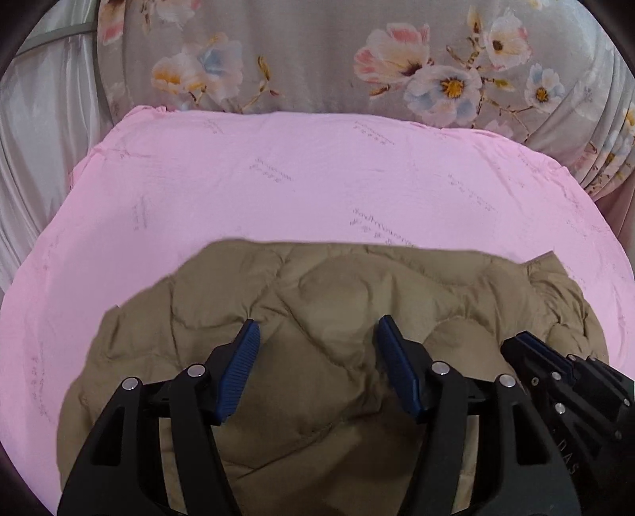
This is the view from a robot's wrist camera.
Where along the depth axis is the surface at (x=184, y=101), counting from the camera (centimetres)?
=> approximately 50cm
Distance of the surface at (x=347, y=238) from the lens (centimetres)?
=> approximately 27cm
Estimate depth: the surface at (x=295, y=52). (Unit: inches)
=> approximately 16in
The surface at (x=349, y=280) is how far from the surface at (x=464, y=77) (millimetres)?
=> approximately 628mm
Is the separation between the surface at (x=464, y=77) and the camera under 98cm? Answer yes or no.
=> yes
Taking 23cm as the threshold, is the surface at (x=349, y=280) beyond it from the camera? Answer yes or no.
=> no
